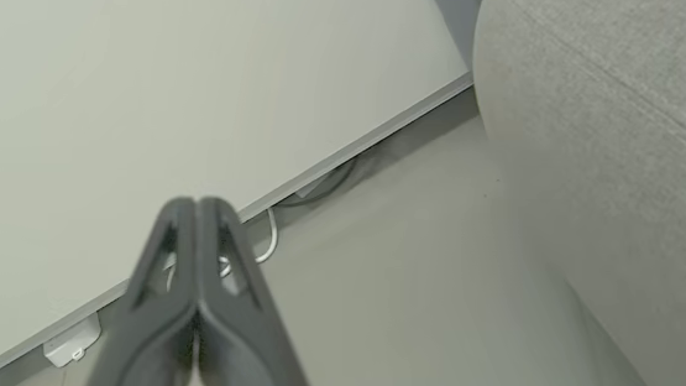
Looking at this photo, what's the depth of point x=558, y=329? It's roughly 624 mm from the lens.
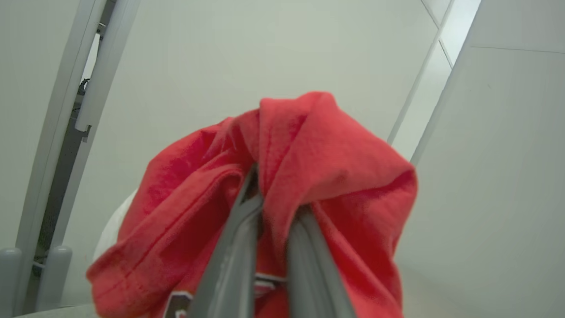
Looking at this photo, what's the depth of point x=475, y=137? It's roughly 819 mm from the lens.
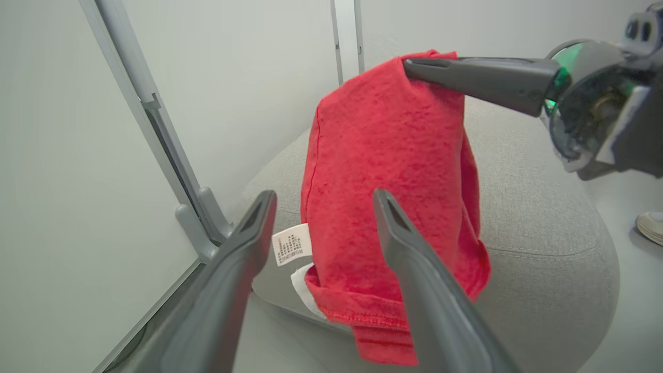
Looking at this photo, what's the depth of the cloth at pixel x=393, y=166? It's roughly 163 mm from the lens.
